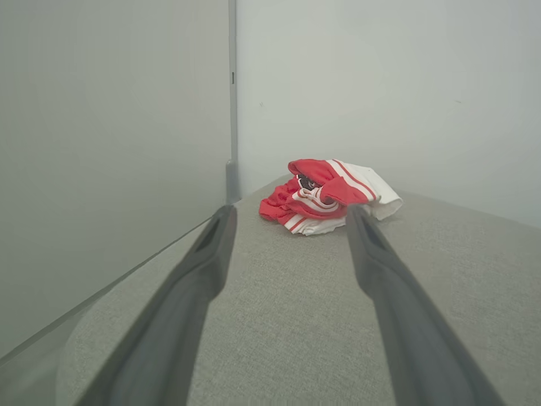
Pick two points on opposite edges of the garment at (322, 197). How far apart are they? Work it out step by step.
Physical size ≈ 18.8 cm
Endpoints: (269, 197), (399, 197)
Apparent size = 399 - 269 = 130 px
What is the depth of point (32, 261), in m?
0.480
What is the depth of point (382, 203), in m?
0.382
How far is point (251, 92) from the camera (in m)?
0.825
